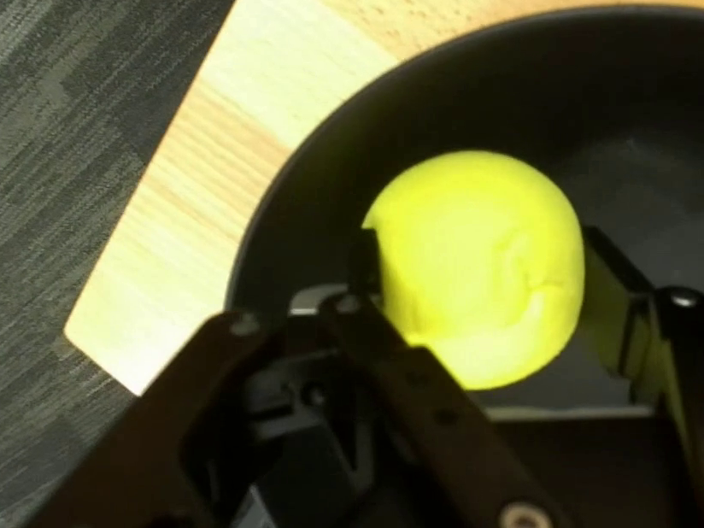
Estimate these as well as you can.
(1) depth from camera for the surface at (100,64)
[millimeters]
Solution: About 1180 millimetres.
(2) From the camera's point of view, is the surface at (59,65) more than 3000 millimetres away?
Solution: no
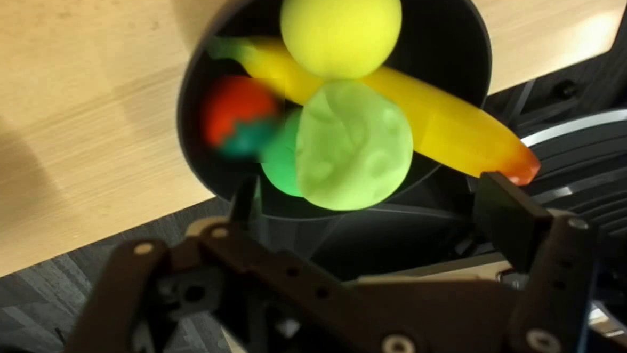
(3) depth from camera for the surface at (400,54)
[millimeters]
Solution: About 251 millimetres.
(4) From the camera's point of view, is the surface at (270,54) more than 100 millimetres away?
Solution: yes
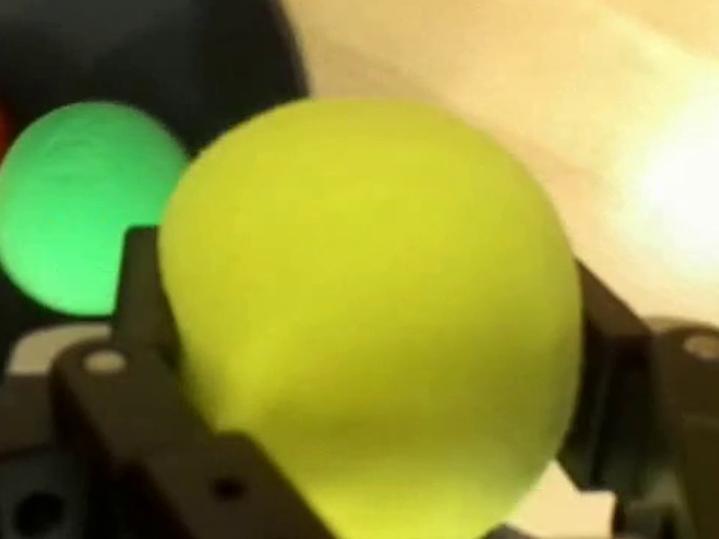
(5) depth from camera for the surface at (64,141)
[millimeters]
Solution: About 279 millimetres.
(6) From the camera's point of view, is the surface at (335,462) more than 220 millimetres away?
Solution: no
